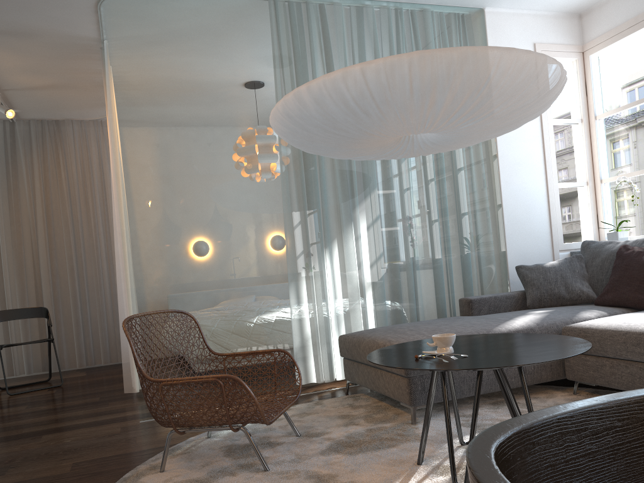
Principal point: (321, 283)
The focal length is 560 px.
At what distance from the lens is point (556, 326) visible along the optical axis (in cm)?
317

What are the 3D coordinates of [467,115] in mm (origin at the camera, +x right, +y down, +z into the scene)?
(648, -747, 2474)

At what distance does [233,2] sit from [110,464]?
9.82 ft

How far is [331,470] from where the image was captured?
2.29 m

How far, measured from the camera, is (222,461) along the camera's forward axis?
2552 mm

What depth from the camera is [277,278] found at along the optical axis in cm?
381

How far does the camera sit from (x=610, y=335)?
9.22 feet

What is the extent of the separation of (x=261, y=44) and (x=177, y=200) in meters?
1.23

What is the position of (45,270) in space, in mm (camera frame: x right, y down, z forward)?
(-2979, -136, 5994)

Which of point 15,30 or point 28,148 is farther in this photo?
point 28,148

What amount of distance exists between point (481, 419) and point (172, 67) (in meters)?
2.86

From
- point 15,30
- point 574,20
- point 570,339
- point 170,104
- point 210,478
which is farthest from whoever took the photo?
point 574,20

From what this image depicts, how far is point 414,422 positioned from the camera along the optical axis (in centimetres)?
286

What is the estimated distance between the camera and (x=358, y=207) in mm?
4020

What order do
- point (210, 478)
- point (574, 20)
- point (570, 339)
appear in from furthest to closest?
point (574, 20)
point (210, 478)
point (570, 339)

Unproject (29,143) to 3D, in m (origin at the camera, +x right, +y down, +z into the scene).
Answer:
(-3.15, -1.51, 6.00)

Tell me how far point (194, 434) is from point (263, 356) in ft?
2.01

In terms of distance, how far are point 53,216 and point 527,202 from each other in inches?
191

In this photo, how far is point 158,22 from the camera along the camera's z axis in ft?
11.8

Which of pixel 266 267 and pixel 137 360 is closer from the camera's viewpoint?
pixel 137 360

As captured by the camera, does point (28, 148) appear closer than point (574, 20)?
No

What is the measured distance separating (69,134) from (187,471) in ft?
16.1

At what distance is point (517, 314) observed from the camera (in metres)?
3.56
